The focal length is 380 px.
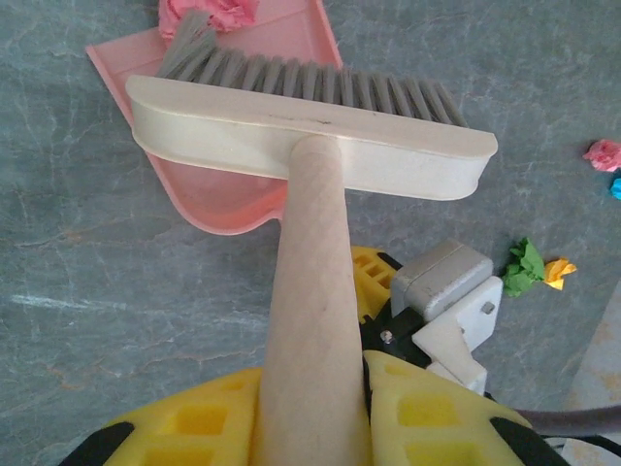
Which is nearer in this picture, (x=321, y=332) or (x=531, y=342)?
(x=321, y=332)

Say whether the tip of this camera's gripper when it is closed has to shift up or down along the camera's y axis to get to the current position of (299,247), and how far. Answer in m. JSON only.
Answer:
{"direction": "up", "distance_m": 0.031}

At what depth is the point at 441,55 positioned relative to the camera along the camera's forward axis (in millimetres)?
319

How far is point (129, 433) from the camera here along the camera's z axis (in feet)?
0.222

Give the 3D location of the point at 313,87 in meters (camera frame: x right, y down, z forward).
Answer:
(0.004, -0.066, 0.173)

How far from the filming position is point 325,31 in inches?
10.36

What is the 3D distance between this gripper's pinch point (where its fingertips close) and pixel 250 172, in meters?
0.090

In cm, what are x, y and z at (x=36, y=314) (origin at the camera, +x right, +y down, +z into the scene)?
(-16.1, 4.8, 22.6)

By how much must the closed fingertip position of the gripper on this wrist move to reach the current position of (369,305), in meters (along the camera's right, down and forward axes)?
(0.035, 0.006, 0.125)

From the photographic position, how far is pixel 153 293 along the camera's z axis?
25.7 centimetres

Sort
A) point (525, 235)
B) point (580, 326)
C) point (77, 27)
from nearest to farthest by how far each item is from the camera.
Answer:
point (77, 27)
point (525, 235)
point (580, 326)

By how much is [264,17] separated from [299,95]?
0.346 ft

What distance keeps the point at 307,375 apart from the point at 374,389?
0.013 m

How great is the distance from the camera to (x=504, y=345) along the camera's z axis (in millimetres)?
501

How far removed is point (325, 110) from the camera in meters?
0.152

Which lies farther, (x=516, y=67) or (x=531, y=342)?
(x=531, y=342)

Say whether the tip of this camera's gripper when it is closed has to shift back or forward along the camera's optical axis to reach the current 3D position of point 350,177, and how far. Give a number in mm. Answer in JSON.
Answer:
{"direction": "forward", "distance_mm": 64}

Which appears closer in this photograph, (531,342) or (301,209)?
(301,209)

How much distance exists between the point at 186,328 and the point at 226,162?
16.4cm

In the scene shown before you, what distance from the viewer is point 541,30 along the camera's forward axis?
37.0 cm

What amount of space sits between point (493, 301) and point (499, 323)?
0.323 metres

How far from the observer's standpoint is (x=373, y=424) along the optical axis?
0.211 ft

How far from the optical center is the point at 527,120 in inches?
15.62

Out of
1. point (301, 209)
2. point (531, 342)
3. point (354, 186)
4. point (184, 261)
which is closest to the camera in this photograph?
point (301, 209)

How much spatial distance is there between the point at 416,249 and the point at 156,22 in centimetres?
28.0

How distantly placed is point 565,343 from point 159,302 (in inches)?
24.32

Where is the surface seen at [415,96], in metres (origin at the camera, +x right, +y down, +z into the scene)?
(0.053, -0.067, 0.185)
